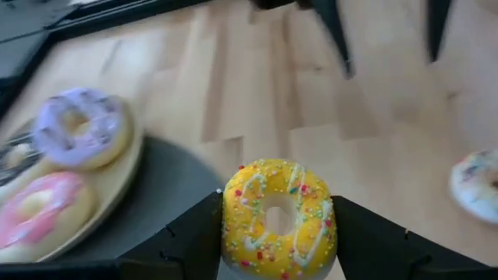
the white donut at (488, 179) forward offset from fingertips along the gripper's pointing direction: 56 mm
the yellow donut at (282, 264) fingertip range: 28 mm
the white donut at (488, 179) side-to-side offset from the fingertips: right 131 mm
